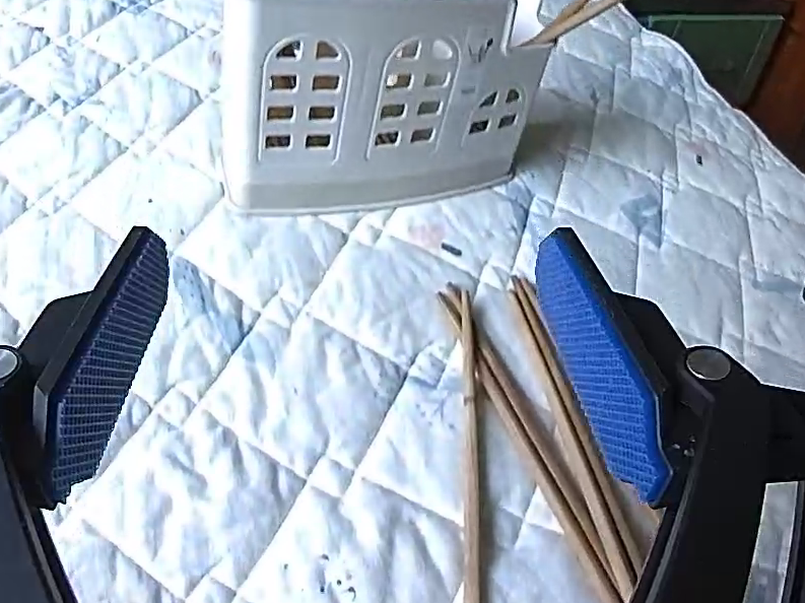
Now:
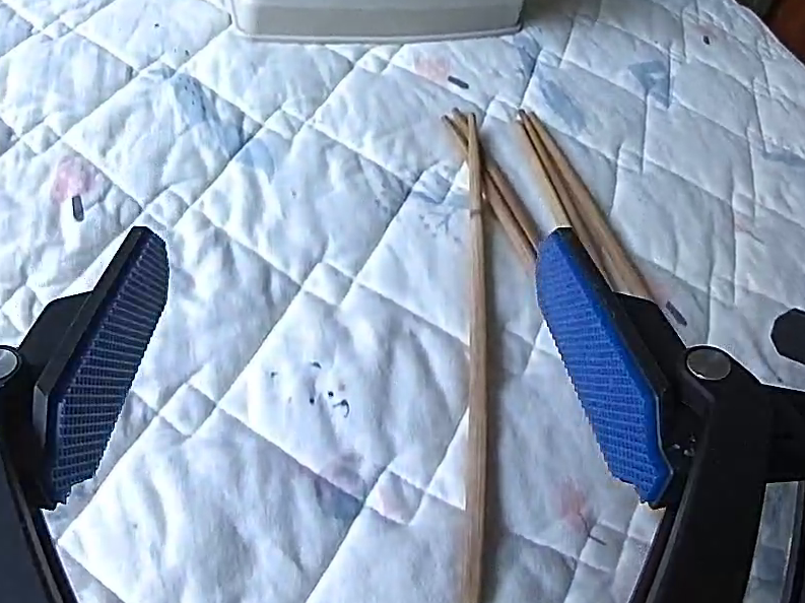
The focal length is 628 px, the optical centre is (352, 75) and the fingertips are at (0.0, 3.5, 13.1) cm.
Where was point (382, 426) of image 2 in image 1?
out of view
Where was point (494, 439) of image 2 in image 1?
out of view
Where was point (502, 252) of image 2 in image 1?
[495, 432]
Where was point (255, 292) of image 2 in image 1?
[264, 491]
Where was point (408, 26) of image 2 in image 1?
[400, 190]
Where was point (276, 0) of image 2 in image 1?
[268, 178]
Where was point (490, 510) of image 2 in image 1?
out of view
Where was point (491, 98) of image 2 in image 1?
[484, 264]
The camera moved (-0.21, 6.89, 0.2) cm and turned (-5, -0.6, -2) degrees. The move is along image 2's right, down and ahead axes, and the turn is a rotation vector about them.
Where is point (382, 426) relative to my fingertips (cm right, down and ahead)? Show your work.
In image 1: out of view, so can't triangulate
Estimated depth ≈ 19.4 cm
Right of the camera ≈ 1.0 cm
Down from the camera ≈ 12.3 cm
From the fingertips = (right, down, depth) - fingertips = (1.0, 12.3, 19.4) - (0.0, 3.5, 13.1) = (1.0, 8.8, 6.3) cm
Would closing now pinch that exact spot? no
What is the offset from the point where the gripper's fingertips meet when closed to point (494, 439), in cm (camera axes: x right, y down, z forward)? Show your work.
In image 1: out of view, so can't triangulate
Estimated depth ≈ 19.3 cm
Right of the camera ≈ 5.1 cm
Down from the camera ≈ 13.1 cm
From the fingertips = (right, down, depth) - fingertips = (5.1, 13.1, 19.3) - (0.0, 3.5, 13.1) = (5.1, 9.6, 6.2) cm
Would closing now pinch that exact spot? no
